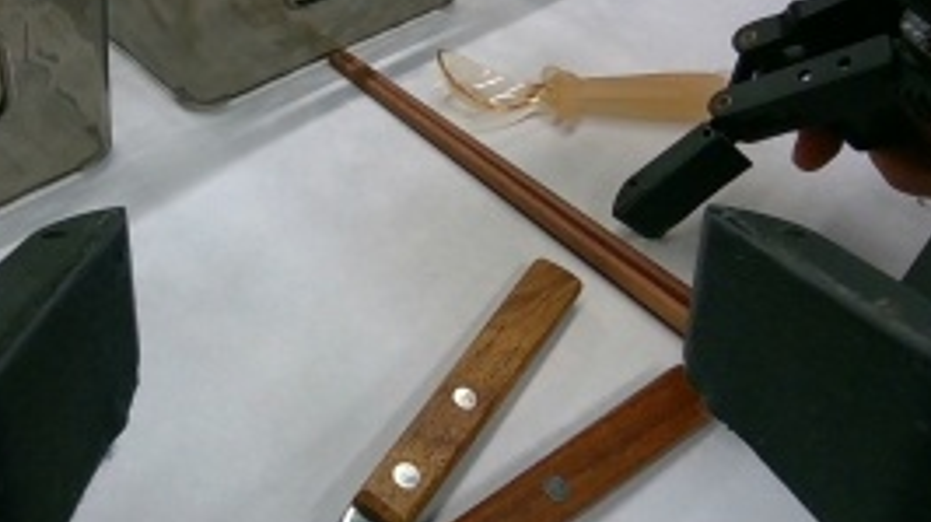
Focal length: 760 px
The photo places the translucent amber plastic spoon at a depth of 30 centimetres.
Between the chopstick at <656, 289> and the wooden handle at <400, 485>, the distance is 11 centimetres.
